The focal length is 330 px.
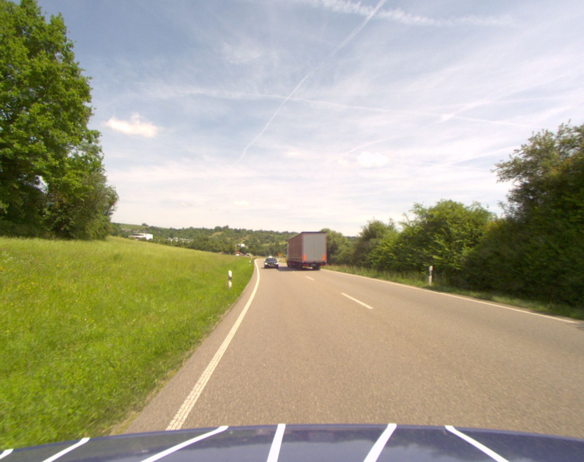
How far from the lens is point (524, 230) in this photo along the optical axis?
41.9 feet

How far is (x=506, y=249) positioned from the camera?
12706mm

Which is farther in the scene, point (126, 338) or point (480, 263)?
point (480, 263)

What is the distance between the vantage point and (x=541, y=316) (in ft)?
27.9

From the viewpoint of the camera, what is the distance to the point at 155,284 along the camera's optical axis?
1334cm

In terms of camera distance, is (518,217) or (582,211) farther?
(518,217)

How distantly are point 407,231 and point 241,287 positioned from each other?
13.4 meters

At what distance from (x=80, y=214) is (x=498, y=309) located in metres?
35.0

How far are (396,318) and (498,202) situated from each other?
29.8 feet

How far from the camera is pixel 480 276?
14.1m

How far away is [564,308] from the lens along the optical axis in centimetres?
966

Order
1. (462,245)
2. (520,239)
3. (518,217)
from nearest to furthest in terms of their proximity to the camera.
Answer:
(520,239) → (518,217) → (462,245)

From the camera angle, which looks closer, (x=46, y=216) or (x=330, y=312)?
(x=330, y=312)

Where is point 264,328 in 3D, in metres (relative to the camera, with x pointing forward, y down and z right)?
(7.60, 2.33, -0.67)

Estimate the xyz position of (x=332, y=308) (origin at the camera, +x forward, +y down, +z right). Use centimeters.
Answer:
(1026, 248, 126)

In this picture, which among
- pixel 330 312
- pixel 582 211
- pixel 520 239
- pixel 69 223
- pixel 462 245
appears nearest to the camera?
pixel 330 312

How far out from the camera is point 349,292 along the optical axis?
14.3 metres

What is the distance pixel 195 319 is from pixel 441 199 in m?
18.6

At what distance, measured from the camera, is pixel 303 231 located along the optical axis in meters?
32.9

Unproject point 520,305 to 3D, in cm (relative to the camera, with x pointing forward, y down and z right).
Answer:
(967, 222, 670)

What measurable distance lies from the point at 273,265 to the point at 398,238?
1988cm

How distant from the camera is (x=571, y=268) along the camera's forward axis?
389 inches

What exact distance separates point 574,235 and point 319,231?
22.9 meters
